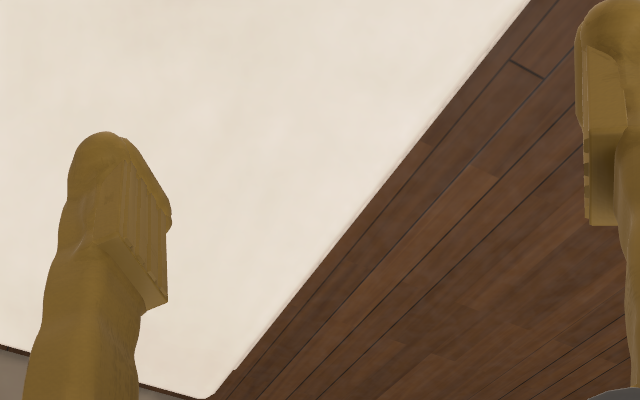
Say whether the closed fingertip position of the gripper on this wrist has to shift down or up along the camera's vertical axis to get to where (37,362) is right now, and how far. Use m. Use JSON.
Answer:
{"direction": "down", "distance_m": 0.044}

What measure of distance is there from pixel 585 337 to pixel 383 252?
72.0 cm

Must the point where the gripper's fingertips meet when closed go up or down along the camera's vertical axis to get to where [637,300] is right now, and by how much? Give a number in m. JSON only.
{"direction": "down", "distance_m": 0.031}

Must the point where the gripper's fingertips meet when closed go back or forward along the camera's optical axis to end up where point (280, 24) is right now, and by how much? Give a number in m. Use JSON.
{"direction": "forward", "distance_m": 0.149}

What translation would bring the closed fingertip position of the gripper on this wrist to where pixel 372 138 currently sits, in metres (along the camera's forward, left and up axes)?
(0.194, -0.024, 0.017)

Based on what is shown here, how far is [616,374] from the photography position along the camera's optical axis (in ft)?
5.943

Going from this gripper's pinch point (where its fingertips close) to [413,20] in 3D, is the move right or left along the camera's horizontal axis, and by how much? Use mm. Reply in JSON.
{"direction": "right", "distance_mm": 40}

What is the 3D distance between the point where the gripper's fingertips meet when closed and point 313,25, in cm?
16.4

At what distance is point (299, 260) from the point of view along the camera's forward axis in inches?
15.68

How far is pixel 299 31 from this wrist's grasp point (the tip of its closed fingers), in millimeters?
166

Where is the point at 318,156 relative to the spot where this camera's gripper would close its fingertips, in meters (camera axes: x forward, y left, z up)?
(0.203, 0.007, 0.007)

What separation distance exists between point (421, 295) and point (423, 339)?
0.688 ft

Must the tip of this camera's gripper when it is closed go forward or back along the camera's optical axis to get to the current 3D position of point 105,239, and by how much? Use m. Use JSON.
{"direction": "back", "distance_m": 0.026}

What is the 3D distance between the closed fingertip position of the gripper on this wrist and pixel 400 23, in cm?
16.6

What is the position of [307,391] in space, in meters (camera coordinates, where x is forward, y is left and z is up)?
(1.922, 0.043, -0.651)

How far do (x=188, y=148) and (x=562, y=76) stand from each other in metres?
0.984

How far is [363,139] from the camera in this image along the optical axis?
329 mm

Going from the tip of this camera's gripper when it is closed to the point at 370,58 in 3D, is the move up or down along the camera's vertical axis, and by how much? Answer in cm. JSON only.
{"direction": "up", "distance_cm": 5.5}

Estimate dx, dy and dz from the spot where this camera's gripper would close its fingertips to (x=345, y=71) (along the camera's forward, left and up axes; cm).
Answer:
(16.6, -0.7, 5.0)

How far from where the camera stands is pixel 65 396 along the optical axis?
0.082 m
